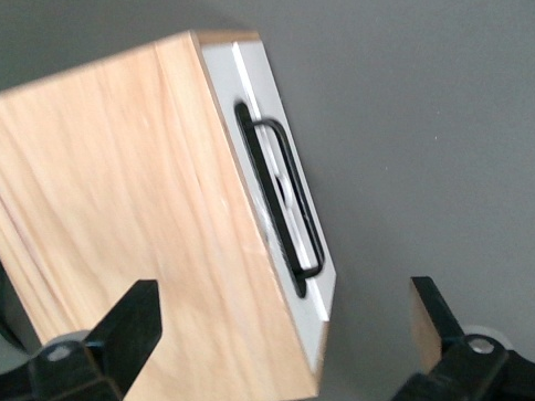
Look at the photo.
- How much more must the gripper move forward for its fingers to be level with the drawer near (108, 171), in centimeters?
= 20.3
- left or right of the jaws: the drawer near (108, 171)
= left
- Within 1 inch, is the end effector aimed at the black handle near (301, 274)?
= no
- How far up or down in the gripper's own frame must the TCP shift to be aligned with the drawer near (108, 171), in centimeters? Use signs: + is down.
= -2.1
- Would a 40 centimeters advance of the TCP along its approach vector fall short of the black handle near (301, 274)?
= no
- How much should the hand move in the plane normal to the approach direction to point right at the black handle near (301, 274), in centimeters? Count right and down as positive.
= (-0.2, 9.1)
